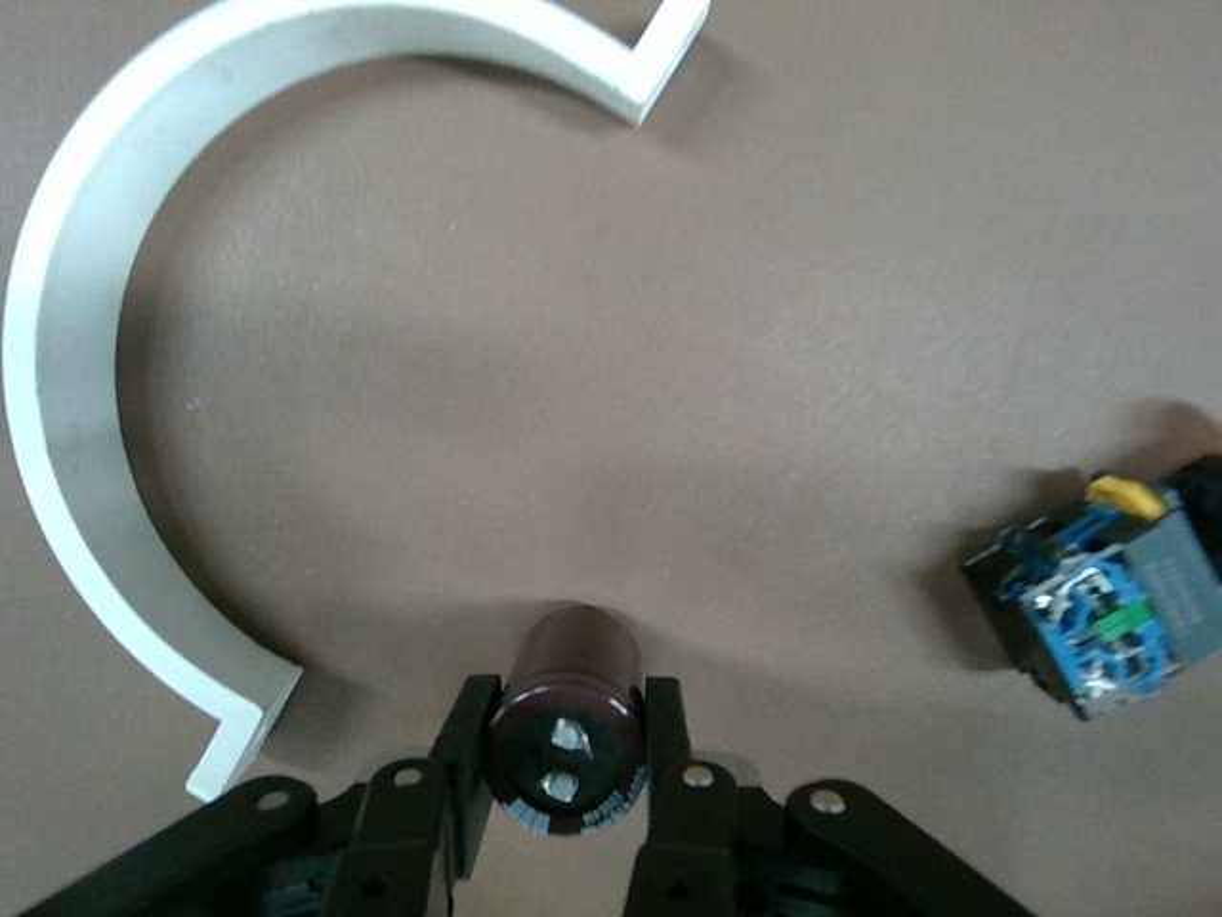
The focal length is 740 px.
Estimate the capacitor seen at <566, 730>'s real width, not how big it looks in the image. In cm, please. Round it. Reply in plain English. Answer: Close to 3 cm.
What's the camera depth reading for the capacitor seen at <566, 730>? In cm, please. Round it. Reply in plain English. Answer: Depth: 13 cm.
